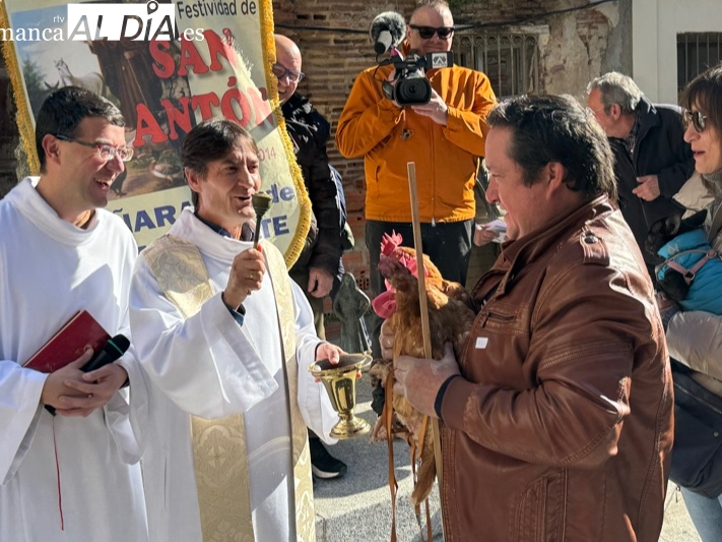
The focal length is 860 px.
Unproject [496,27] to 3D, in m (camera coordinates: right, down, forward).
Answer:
(1.48, -2.66, 9.41)

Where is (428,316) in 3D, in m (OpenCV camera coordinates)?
(0.18, 0.12, 2.25)

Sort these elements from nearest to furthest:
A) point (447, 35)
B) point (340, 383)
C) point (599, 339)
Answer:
point (599, 339) → point (340, 383) → point (447, 35)

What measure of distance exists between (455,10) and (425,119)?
4.59 meters

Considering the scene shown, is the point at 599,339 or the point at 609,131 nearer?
the point at 599,339

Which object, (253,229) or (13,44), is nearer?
(253,229)

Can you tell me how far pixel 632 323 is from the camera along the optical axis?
1.92 meters

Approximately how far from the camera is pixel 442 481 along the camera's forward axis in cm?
223

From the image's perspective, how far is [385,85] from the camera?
16.1 ft

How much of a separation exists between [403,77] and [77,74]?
69.2 inches

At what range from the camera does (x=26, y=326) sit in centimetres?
285

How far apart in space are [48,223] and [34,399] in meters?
0.62

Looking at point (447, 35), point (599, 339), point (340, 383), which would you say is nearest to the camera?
point (599, 339)

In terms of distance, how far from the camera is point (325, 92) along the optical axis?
8.37m

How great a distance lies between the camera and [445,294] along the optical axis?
2.47 m

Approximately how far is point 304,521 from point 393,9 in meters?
6.68

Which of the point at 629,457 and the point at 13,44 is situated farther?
the point at 13,44

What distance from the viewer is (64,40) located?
14.1 ft

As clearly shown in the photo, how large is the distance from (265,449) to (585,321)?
144 cm

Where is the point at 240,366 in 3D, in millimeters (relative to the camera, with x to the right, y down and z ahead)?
(-378, 298, 2676)

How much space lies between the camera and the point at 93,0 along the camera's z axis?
439cm

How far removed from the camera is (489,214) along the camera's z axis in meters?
6.58

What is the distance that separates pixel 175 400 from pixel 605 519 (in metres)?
1.33
